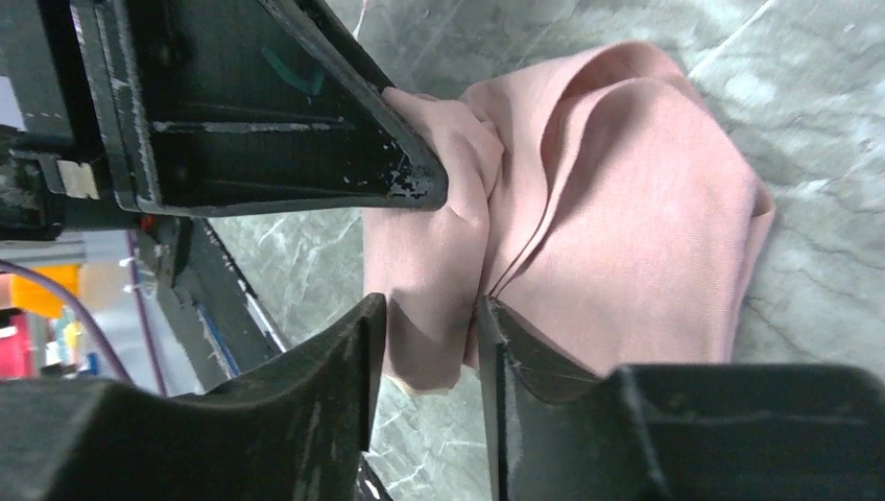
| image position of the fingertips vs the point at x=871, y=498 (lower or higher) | Higher |
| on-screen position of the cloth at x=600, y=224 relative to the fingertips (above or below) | Above |
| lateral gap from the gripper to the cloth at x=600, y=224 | Right 0.046 m |
